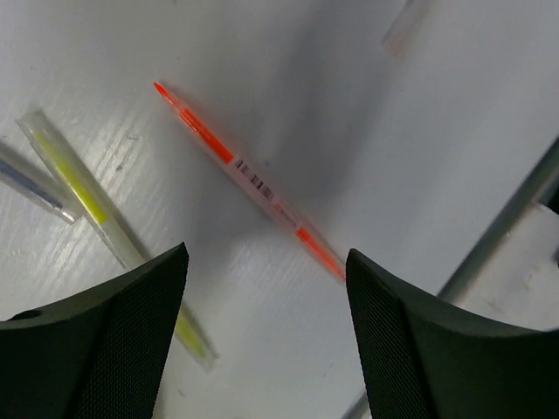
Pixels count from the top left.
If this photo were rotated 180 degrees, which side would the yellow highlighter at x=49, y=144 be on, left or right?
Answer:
Right
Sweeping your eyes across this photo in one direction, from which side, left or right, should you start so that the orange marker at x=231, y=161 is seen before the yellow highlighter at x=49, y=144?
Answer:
Right
